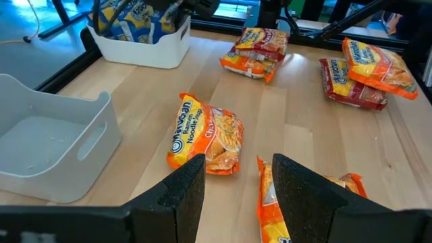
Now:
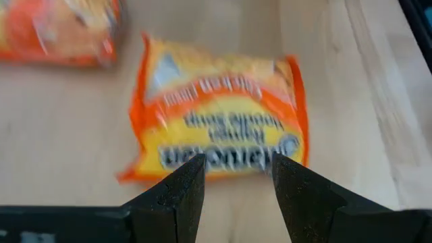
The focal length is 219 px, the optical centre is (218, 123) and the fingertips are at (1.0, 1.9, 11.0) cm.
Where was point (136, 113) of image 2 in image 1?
[259, 211]
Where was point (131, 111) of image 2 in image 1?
[256, 209]
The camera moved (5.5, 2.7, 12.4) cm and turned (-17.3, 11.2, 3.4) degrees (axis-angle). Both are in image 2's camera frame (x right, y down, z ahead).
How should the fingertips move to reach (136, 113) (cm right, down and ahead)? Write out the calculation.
Match in image 1: (259, 211)
Lens distortion: small
With the camera's turn undone = (259, 211) rotated by (17.3, -11.2, -3.4) degrees = (217, 138)
Disparity in x = 217 - 136 = 81 px
Pixels from centre = 217 - 218 = -1 px
Depth = (focal length * move right - pixels from centre * move ahead) / disparity = (219 * 5.5 - (-1) * 12.4) / 81 = (1204.5 - (-12.4)) / 81 = 1216.9 / 81 = 15.0 cm
Right of the camera = (x - centre x) * depth / focal length = (136 - 218) * 15.0 / 219 = -5.6 cm
Down from the camera = (y - centre y) * depth / focal length = (113 - 123) * 15.0 / 219 = -0.7 cm
From the fingertips = (right, down, depth) - fingertips = (-5.6, -0.7, 15.0) - (1.0, 1.9, 11.0) = (-6.6, -2.6, 4.0) cm
Between the fingers? no
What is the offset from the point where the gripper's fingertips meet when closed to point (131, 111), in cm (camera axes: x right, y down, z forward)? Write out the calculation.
Match in image 1: (256, 209)
Lens distortion: small
With the camera's turn undone = (256, 209) rotated by (17.3, -11.2, -3.4) degrees = (214, 137)
Disparity in x = 214 - 131 = 83 px
Pixels from centre = 214 - 218 = -4 px
Depth = (focal length * move right - pixels from centre * move ahead) / disparity = (219 * 5.5 - (-4) * 12.4) / 83 = (1204.5 - (-49.6)) / 83 = 1254.1 / 83 = 15.1 cm
Right of the camera = (x - centre x) * depth / focal length = (131 - 218) * 15.1 / 219 = -6.0 cm
Down from the camera = (y - centre y) * depth / focal length = (111 - 123) * 15.1 / 219 = -0.8 cm
From the fingertips = (right, down, depth) - fingertips = (-6.0, -0.8, 15.1) - (1.0, 1.9, 11.0) = (-7.0, -2.7, 4.1) cm
Between the fingers? no
